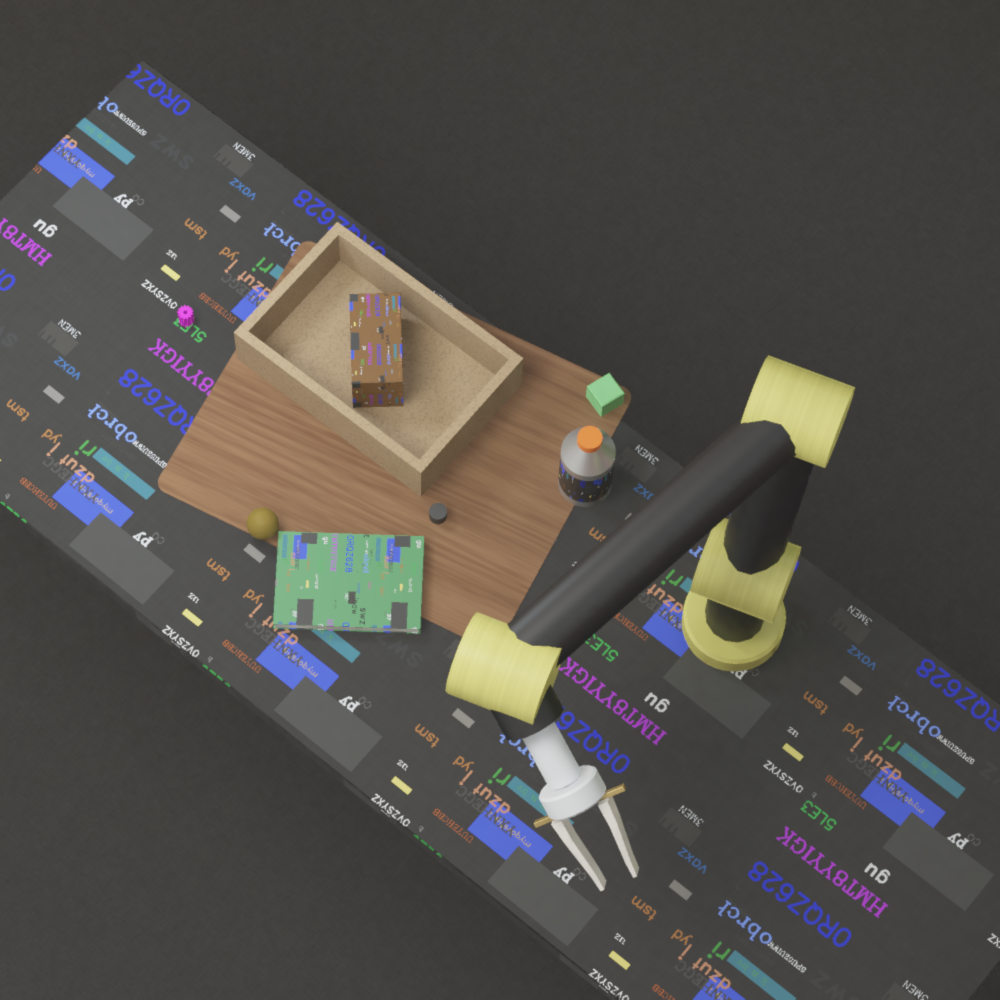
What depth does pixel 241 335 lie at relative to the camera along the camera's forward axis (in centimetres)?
403.8

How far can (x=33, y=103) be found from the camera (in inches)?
205.91

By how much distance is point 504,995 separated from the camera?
15.340 ft

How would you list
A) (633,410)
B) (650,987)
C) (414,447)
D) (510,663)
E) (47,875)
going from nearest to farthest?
(510,663) → (650,987) → (414,447) → (47,875) → (633,410)

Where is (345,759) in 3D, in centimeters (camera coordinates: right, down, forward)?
(-18.5, 31.1, 390.5)

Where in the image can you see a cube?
(605, 394)

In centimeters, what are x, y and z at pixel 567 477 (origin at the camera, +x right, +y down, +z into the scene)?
(8.3, -2.8, 398.0)

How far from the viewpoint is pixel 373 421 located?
407.5 centimetres

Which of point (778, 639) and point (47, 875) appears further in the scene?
point (47, 875)

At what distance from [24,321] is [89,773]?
3.014 feet

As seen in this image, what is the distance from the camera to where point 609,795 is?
3606 millimetres

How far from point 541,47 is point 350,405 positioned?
1.380 meters

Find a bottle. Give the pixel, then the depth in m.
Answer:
[586,466], 3.944 m

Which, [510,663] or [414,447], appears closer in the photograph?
[510,663]

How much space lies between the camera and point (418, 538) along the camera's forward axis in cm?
400.1

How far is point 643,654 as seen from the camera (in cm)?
396.5

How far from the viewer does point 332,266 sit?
163.46 inches

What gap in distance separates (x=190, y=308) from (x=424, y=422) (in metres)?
0.331

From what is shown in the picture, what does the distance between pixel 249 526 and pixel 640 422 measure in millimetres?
1179
